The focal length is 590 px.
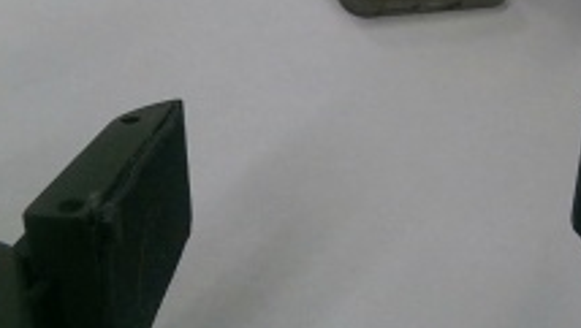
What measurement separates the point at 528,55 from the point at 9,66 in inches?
7.28

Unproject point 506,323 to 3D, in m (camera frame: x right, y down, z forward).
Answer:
(0.062, 0.046, 0.168)

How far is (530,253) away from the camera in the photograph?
18.2 cm

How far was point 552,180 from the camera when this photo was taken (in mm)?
200

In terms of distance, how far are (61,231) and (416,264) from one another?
12.2 centimetres

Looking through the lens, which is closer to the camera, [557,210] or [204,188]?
[204,188]

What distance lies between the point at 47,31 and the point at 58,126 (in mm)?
34

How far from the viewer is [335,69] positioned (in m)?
0.200

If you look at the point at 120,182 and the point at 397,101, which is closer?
the point at 120,182

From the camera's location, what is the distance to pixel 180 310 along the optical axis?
14.7 cm

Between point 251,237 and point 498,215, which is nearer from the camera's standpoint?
point 251,237

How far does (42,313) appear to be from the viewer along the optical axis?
0.069 metres

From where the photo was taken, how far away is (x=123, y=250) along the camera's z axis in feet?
0.244

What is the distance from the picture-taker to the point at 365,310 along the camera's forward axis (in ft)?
0.524

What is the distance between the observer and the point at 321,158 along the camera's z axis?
180 millimetres

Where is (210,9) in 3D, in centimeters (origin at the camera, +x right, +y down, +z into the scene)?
(-2.7, -5.2, 19.9)

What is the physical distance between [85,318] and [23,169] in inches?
3.79

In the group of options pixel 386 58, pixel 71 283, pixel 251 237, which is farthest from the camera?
pixel 386 58

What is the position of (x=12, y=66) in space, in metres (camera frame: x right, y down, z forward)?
(-0.078, -0.028, 0.169)

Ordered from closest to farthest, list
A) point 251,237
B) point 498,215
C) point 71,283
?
point 71,283 → point 251,237 → point 498,215

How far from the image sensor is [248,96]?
0.184 m

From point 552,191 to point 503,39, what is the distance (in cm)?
6.8

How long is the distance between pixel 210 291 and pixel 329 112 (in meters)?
0.070
